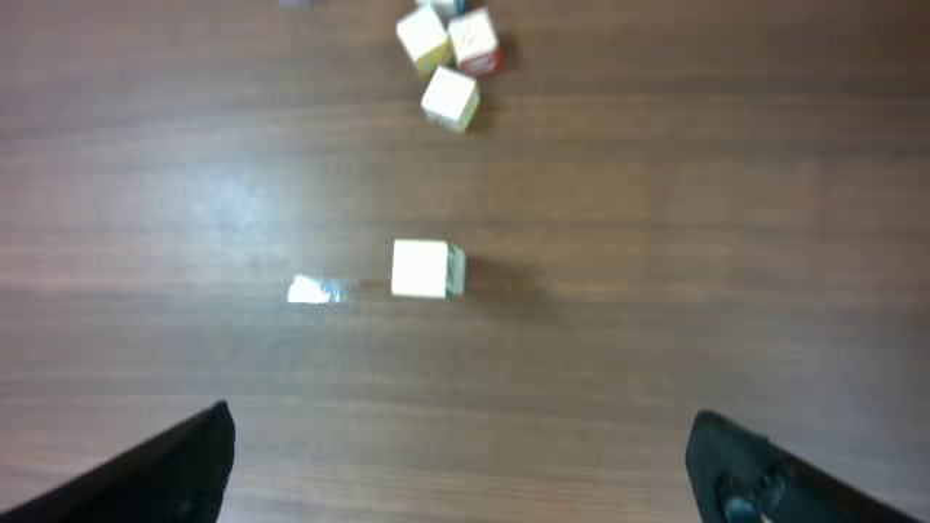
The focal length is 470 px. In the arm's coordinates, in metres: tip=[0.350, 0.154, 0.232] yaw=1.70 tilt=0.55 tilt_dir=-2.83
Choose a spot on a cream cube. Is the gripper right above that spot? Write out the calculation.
Cream cube: pixel (427, 273)
Where the gripper would land: (500, 346)
Gap right in the image ~ -0.037 m
Gap up in the image ~ 0.045 m
Image right, in the arm's axes = (cos(yaw), sin(yaw)) = (cos(1.70), sin(1.70)) = (-0.129, 0.992)
Image up, in the arm's axes = (-sin(yaw), cos(yaw)) = (-0.992, -0.129)
Move = gap right * image right + gap up * image up = -0.037 * (-0.129, 0.992) + 0.045 * (-0.992, -0.129) = (-0.040, -0.043) m
New position = tip + move = (0.350, 0.154) + (-0.040, -0.043) = (0.310, 0.111) m
Length of the move = sqrt((-0.040)**2 + (-0.043)**2) = 0.059 m
Lined up (within 0.02 m)? 0.059 >= 0.02, so no
